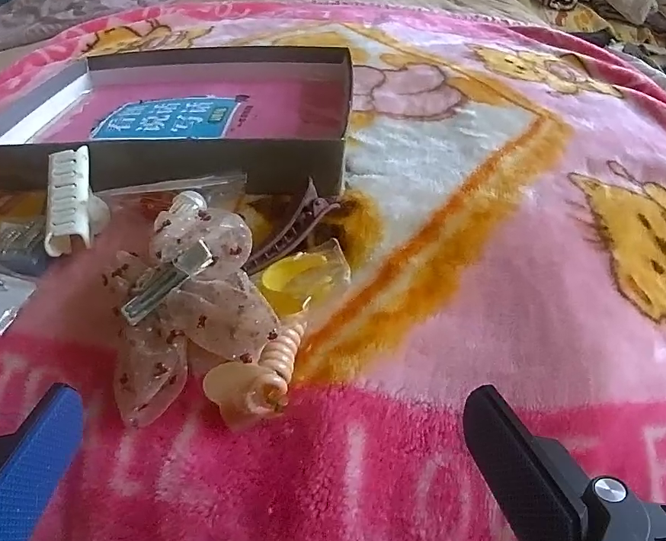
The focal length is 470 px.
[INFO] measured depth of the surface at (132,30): 64.2cm
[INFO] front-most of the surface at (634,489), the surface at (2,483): the surface at (2,483)
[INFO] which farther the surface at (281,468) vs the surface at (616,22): the surface at (616,22)
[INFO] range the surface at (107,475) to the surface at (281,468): 7.6cm
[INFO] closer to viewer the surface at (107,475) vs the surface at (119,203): the surface at (107,475)
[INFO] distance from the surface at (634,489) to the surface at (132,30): 82.5cm
